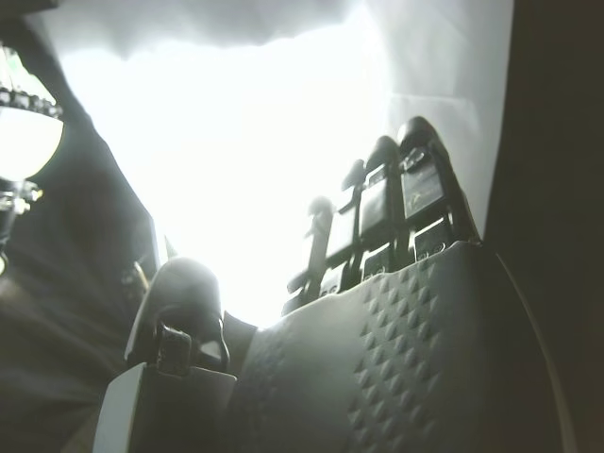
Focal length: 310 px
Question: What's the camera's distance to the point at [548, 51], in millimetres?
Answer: That's 213 millimetres.

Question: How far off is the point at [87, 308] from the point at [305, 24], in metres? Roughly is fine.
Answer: The distance is about 0.89 metres.

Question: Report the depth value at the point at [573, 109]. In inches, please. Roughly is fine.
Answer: About 9 inches from the camera.

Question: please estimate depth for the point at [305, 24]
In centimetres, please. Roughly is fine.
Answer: Roughly 30 centimetres.

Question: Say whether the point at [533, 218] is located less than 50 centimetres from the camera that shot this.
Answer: Yes.

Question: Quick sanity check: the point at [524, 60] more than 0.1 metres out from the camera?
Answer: Yes.

